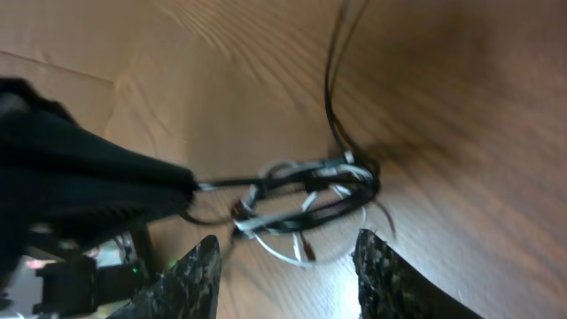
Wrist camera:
I'd like to know which is nearer the camera: the surface at (381, 297) or the surface at (501, 91).
The surface at (381, 297).
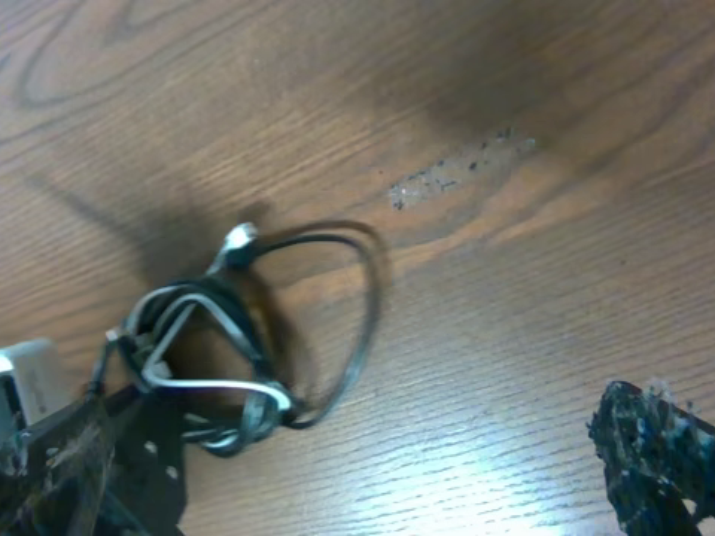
I'd like to know which is nearer the camera: the surface at (180, 302) or the surface at (75, 298).
The surface at (180, 302).
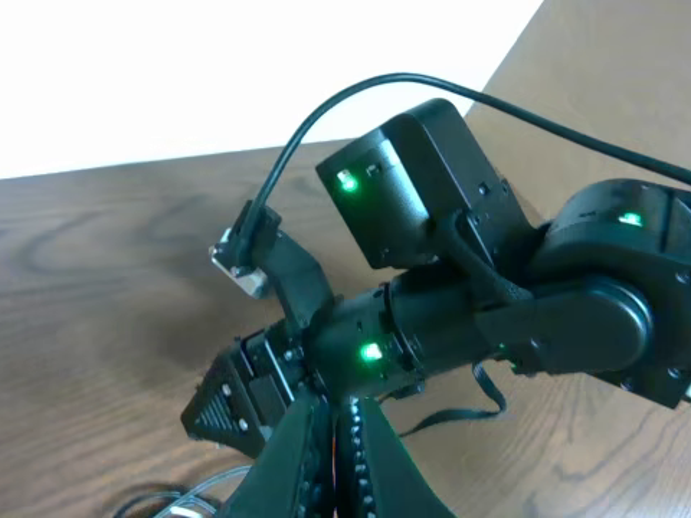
I'd like to know which is nearer the camera: the surface at (517, 46) or the surface at (580, 202).
The surface at (580, 202).
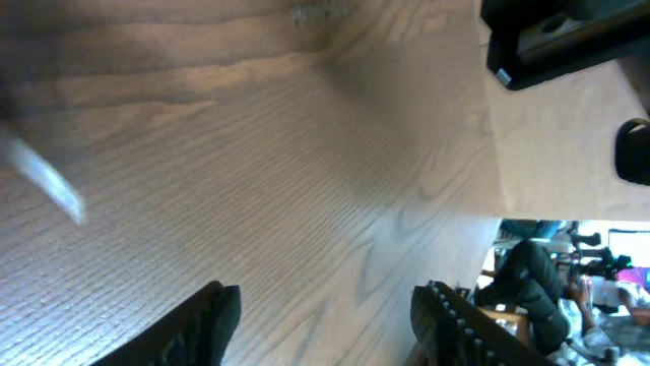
I'd like to know which is nearer the camera: the surface at (352, 185) or the surface at (164, 319).
The surface at (164, 319).
